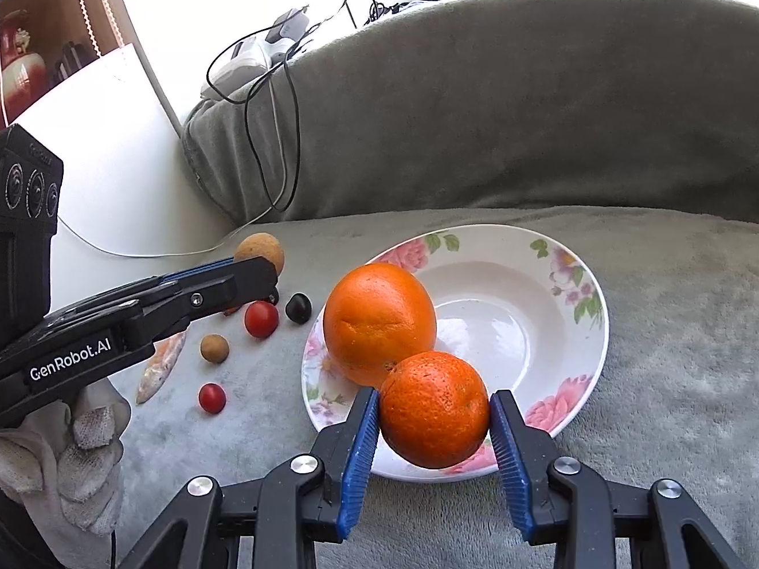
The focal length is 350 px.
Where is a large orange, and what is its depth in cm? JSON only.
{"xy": [379, 312], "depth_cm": 16.9}
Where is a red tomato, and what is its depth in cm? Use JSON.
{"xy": [261, 317], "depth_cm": 27.9}
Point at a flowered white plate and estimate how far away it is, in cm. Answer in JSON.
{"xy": [519, 307], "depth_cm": 21.5}
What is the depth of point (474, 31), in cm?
21.1
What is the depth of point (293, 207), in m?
0.43
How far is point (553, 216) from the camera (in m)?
0.27
